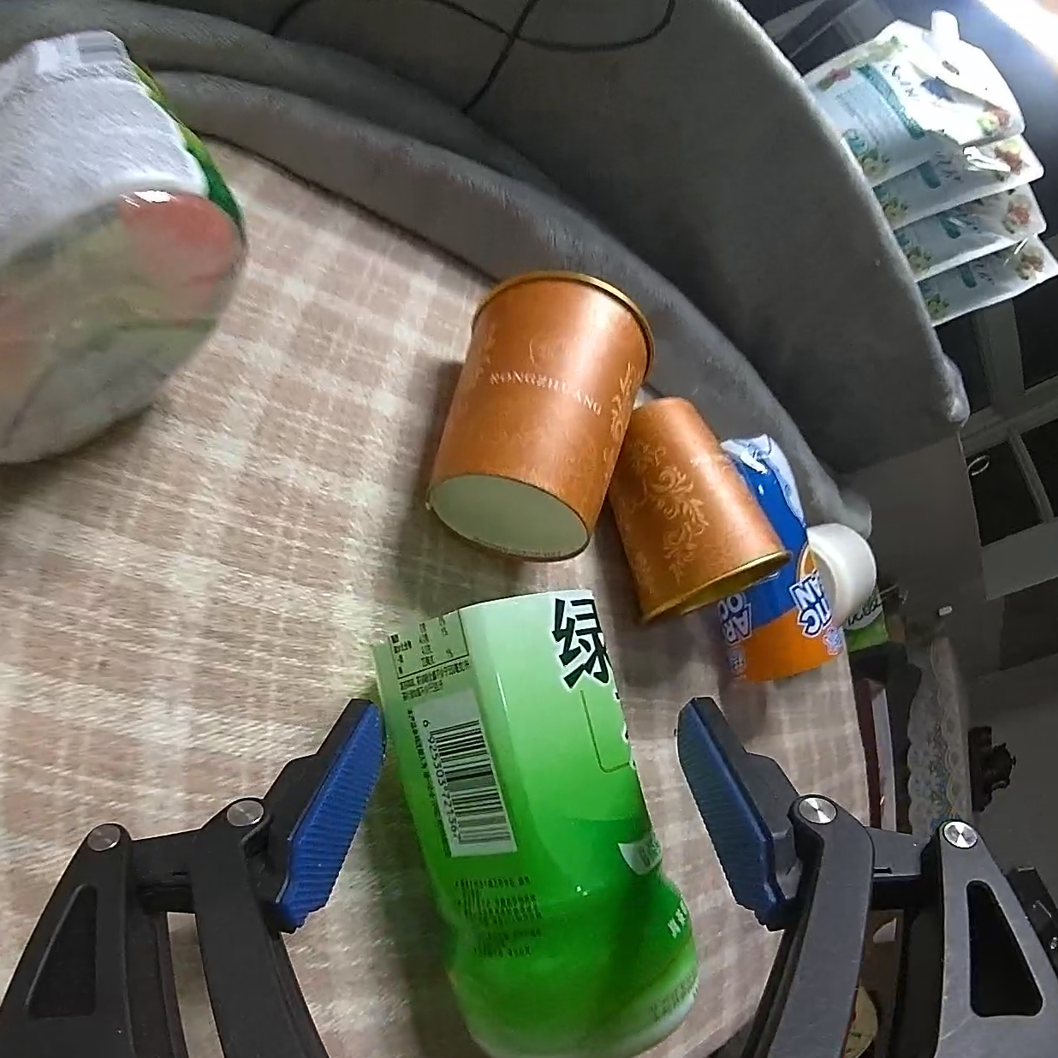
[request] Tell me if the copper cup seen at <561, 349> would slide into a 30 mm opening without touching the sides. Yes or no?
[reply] no
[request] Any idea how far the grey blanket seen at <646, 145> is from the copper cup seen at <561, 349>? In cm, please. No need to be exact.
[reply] approximately 16 cm
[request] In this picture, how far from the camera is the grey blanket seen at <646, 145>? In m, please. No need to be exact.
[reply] approximately 0.20 m
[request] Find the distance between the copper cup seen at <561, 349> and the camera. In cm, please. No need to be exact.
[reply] approximately 15 cm
